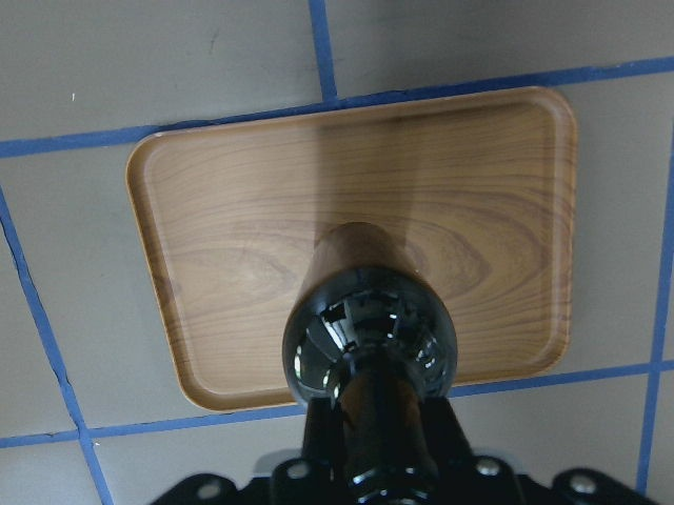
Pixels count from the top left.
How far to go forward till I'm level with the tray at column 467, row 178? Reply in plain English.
The approach-axis offset between the TCP and the tray is 20.3 cm.
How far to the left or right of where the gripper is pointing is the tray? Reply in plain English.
Seen from the wrist camera, the tray is offset from the fingertips by 7.7 cm right.
